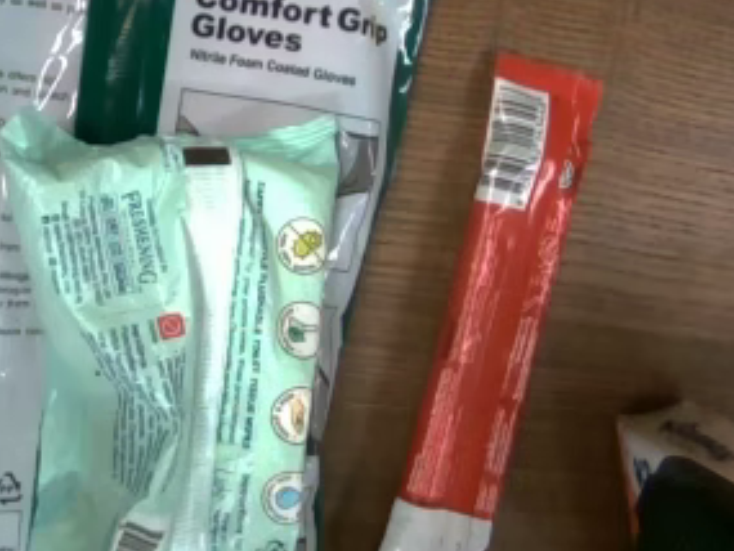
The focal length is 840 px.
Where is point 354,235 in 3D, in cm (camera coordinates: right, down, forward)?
(-0.4, -1.0, 21.7)

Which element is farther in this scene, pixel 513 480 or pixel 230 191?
pixel 513 480

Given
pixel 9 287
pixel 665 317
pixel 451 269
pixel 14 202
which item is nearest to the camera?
pixel 14 202

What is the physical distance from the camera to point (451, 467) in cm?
23.6

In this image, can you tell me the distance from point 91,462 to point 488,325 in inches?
4.29

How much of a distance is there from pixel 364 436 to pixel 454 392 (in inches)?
1.15

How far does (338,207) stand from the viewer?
20.9 centimetres

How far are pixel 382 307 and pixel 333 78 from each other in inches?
2.62

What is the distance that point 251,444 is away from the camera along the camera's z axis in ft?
0.615

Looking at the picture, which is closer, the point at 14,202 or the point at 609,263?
the point at 14,202

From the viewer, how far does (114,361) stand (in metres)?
0.173

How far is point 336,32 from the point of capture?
0.203m

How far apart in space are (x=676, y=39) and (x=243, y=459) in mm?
166

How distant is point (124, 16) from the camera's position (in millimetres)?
186

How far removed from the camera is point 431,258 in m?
0.238

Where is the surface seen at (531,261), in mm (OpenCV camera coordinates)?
(42, -4, 235)

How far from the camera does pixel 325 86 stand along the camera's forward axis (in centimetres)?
20.4

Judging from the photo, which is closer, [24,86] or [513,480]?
[24,86]

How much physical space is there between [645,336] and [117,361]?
15.9 centimetres

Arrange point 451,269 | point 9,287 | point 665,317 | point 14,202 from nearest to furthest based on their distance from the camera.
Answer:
point 14,202, point 9,287, point 451,269, point 665,317

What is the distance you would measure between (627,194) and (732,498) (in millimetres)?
173

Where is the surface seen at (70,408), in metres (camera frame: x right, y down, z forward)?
(-0.067, 0.031, 0.185)

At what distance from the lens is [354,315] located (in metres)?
0.235
